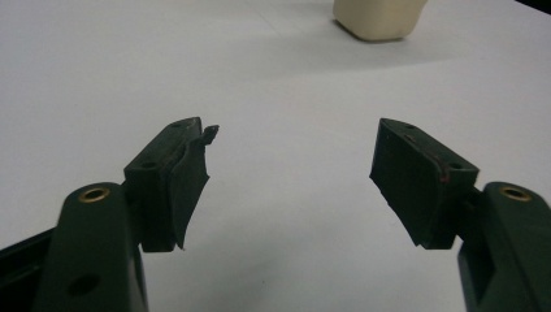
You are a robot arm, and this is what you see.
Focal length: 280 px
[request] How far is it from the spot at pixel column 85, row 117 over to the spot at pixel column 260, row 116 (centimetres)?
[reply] 11.6 centimetres
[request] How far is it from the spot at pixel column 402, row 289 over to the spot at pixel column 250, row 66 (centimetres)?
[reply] 20.5 centimetres
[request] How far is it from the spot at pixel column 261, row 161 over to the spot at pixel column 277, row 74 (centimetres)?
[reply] 10.7 centimetres
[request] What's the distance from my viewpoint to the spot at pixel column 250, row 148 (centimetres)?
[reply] 18.2 centimetres
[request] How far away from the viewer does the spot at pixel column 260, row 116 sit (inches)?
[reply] 8.1 inches
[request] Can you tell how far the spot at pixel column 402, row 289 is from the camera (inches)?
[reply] 5.1 inches
